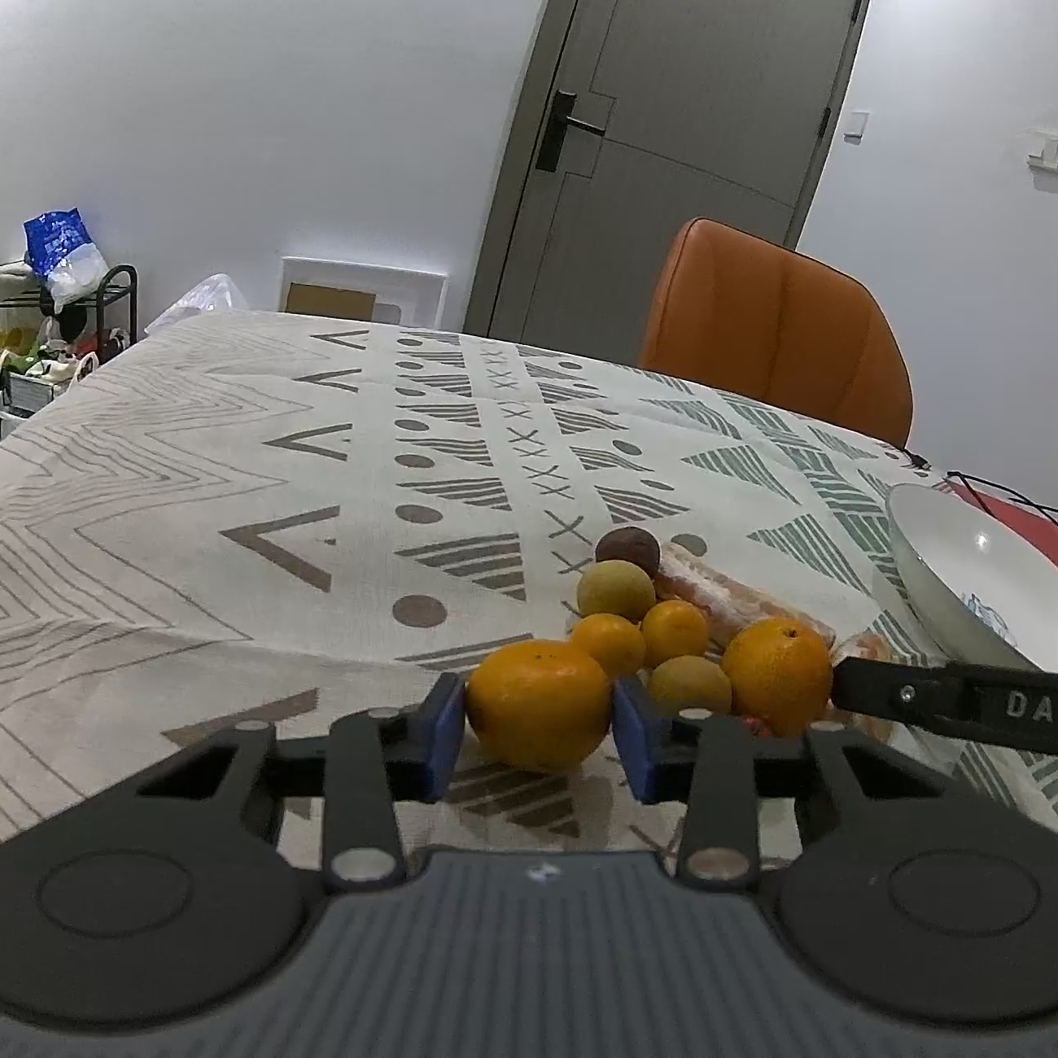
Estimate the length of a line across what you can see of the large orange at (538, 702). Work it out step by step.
True span ≈ 3.4 cm
Endpoints: (538, 640), (538, 771)
Span in pixels = 771 - 640 = 131 px
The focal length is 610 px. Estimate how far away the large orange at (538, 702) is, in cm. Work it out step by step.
Depth = focal length · true span / span in pixels = 610 · 3.4 / 131 = 15.8 cm
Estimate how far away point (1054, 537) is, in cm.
54.4
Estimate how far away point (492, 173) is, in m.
1.37
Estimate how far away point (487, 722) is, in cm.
14.9
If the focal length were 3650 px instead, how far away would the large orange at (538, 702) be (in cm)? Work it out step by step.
Depth = focal length · true span / span in pixels = 3650 · 3.4 / 131 = 94.7 cm
